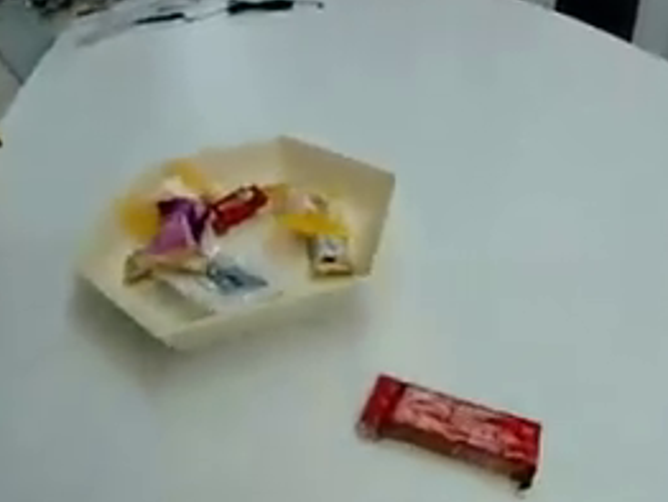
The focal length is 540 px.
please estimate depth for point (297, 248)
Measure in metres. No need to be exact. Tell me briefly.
0.35 m or so.
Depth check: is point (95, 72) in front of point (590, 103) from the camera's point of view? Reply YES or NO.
NO
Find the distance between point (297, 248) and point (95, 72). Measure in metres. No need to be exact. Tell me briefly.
Roughly 0.67 m in a straight line.
